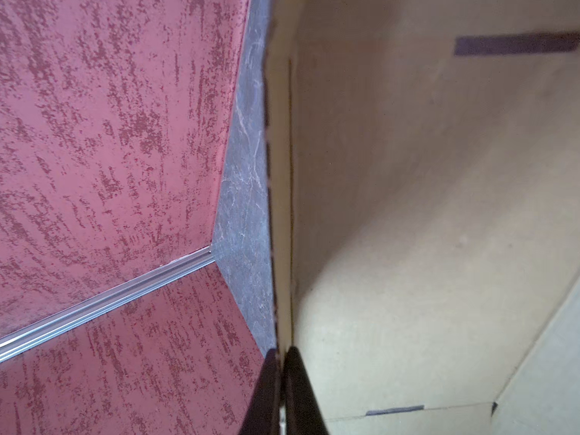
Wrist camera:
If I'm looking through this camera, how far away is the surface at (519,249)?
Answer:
The depth is 110 mm.
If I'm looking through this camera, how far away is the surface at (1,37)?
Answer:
The depth is 190 mm.
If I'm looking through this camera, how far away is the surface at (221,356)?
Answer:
The depth is 628 mm.
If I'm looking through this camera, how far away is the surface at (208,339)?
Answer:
The depth is 637 mm.
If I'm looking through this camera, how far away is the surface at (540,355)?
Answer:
The depth is 142 mm.
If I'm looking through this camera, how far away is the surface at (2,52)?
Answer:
The depth is 196 mm.
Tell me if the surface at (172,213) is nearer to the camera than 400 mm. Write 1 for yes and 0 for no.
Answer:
0
